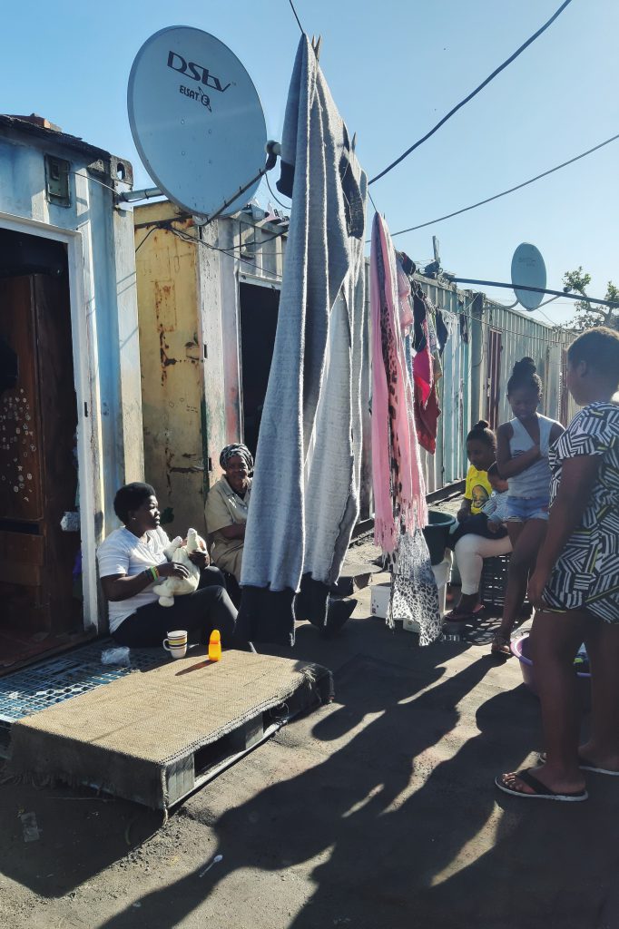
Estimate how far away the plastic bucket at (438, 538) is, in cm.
488.7
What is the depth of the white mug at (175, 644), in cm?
364.5
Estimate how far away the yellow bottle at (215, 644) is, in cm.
359.0
